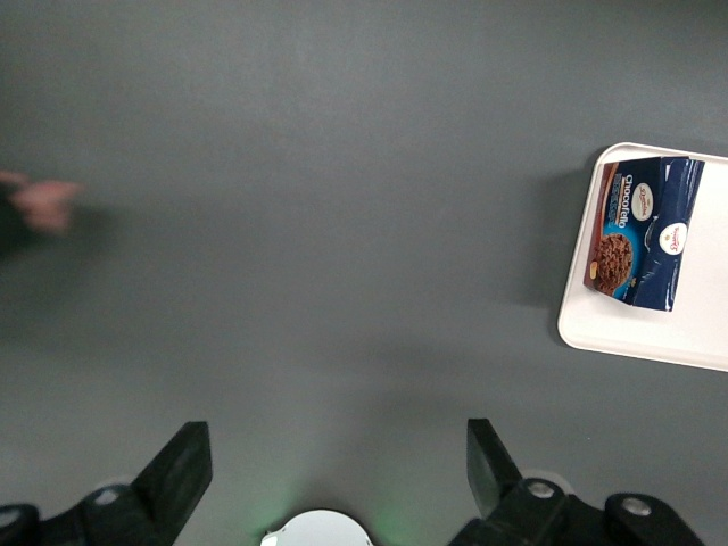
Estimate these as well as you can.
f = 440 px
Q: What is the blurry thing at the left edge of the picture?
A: A person's hand
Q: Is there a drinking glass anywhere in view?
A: No, there is no drinking glass in view.
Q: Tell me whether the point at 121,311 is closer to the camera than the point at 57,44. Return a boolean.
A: False
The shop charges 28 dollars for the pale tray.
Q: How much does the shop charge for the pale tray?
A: The shop charges 28 dollars for it.
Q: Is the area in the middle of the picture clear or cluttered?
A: The middle of the picture is clear, showing only bare grey surface.
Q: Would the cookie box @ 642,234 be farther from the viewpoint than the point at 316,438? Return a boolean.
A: False
